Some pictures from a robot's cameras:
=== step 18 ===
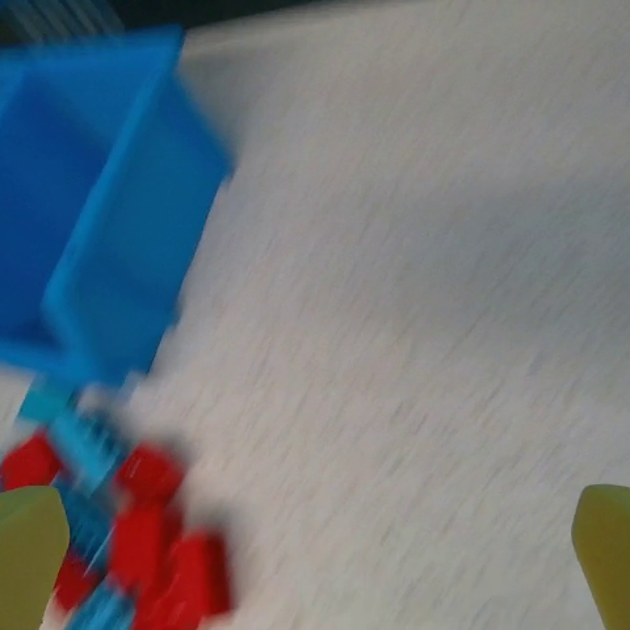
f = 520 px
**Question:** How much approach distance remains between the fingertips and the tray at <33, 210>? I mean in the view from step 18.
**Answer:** 35.6 cm

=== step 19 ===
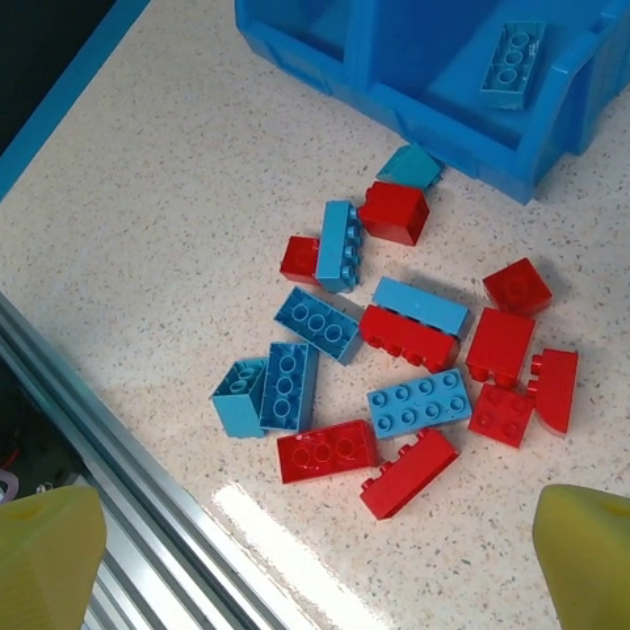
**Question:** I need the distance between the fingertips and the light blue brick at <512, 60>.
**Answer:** 40.7 cm

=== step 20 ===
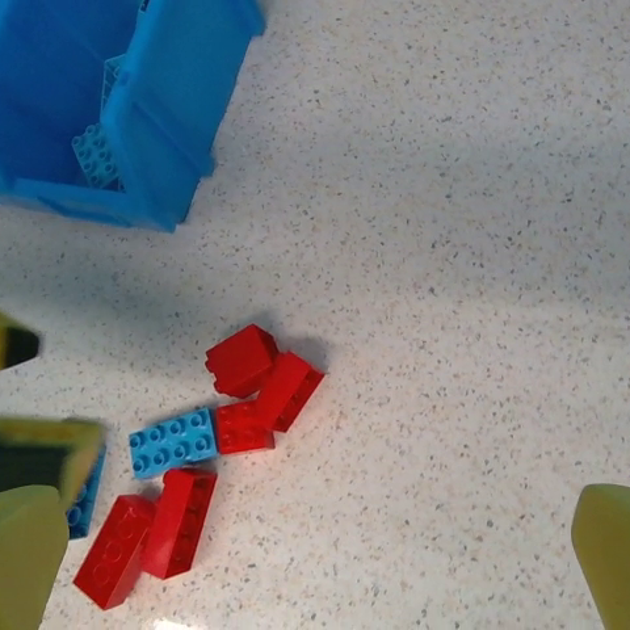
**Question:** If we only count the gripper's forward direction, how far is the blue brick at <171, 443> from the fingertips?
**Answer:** 20.3 cm

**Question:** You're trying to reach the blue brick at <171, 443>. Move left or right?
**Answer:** left

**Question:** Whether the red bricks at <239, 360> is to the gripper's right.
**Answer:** no

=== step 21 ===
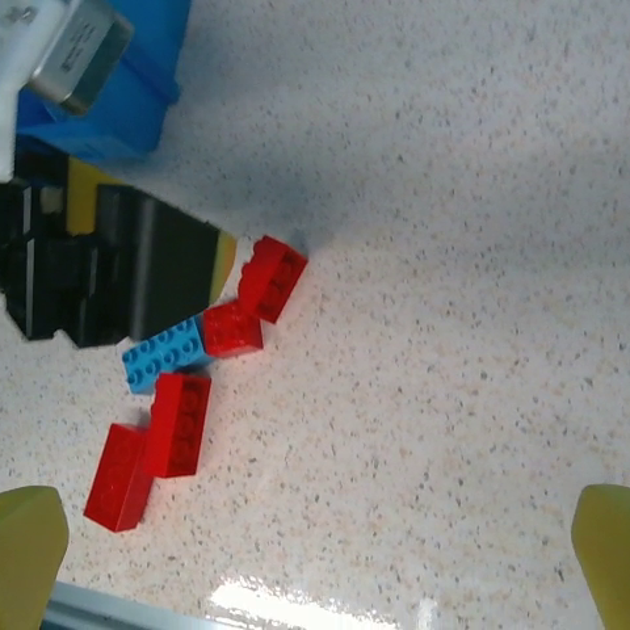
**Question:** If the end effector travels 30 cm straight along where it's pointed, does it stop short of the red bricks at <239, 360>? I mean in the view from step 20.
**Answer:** no

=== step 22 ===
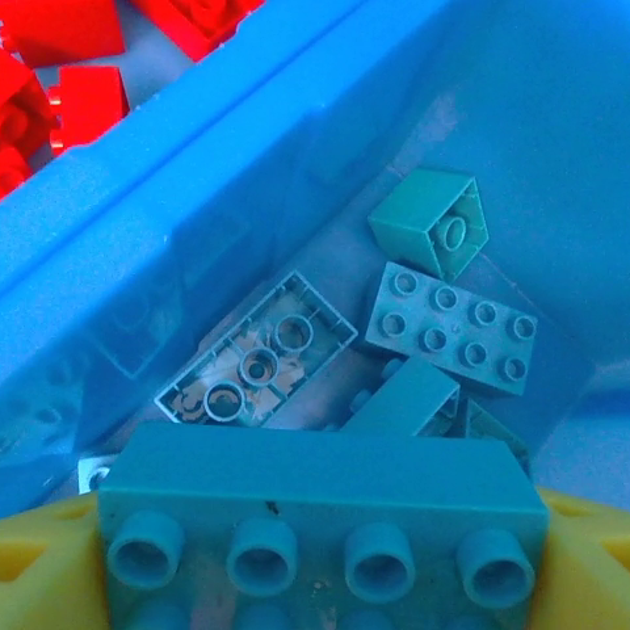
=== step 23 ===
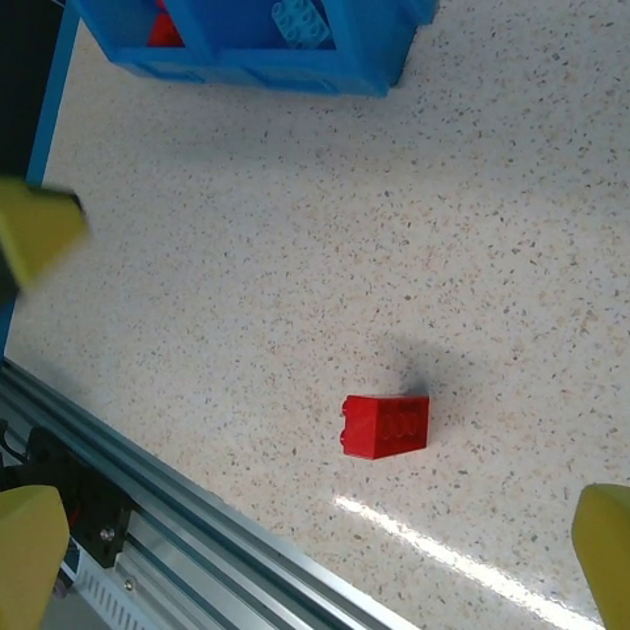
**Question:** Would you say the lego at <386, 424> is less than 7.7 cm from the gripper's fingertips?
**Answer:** no

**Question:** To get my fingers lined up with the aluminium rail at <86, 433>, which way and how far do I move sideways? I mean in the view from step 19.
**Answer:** left: 20.3 cm

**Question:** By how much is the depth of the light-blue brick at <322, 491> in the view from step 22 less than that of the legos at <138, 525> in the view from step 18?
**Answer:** 23.4 cm

